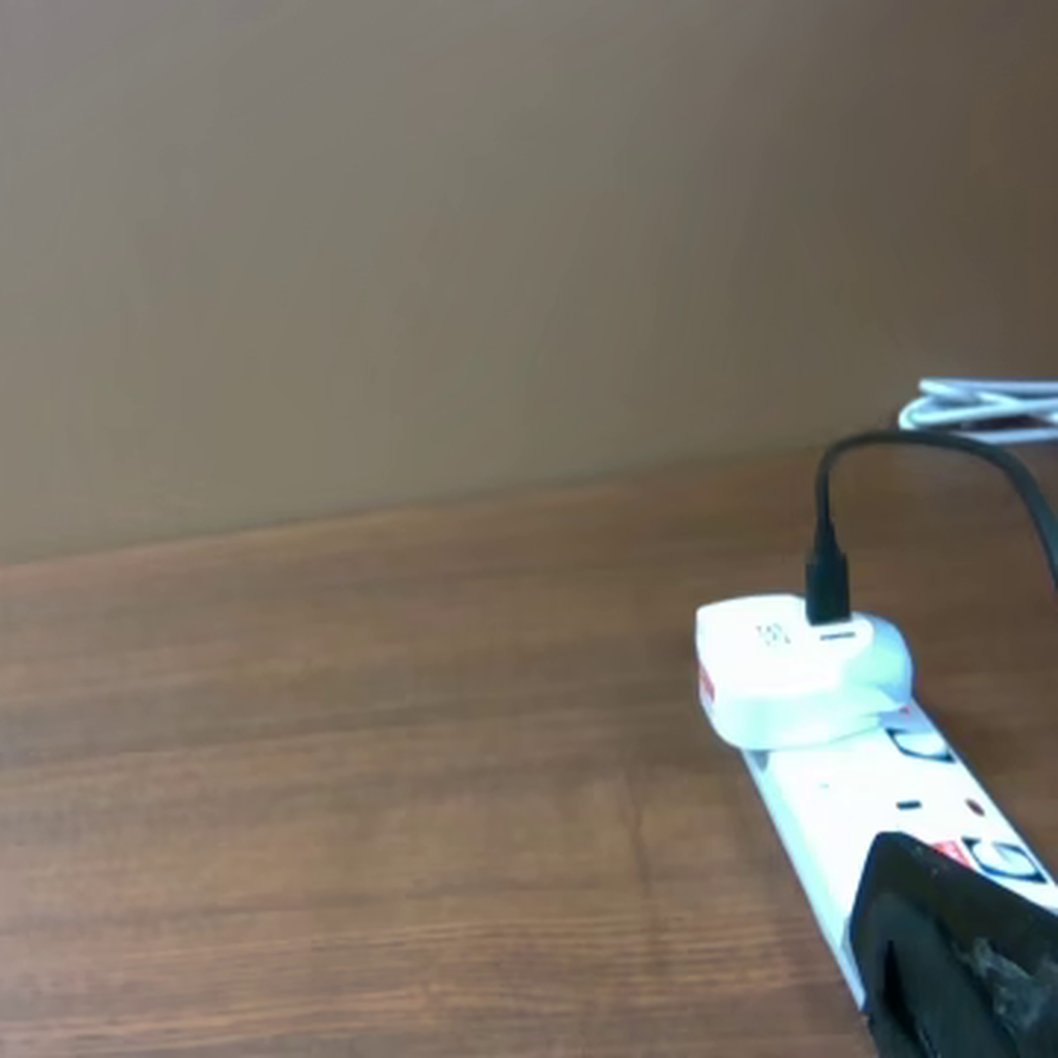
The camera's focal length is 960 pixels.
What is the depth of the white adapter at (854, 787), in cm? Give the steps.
Real size ≈ 6.7 cm
Edges: (776, 828), (943, 741)
Apparent size = √((943 - 776)² + (828 - 741)²) = 188 px
Distance from the camera = focal length · real size / apparent size = 960 · 6.7 / 188 = 34.2 cm
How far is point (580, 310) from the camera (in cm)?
58.2
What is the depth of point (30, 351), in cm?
59.1
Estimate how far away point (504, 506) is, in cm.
61.1
